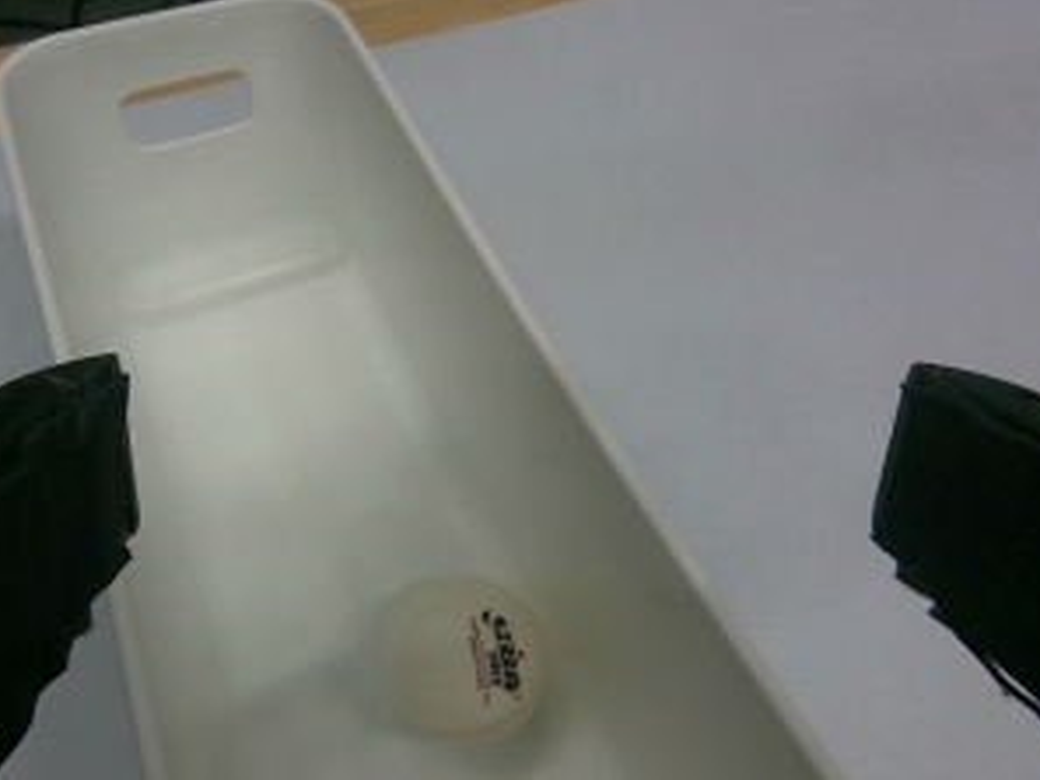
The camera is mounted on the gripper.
Teleop here, how wide is the small white ball so I can set the jaws (m)? 0.042 metres
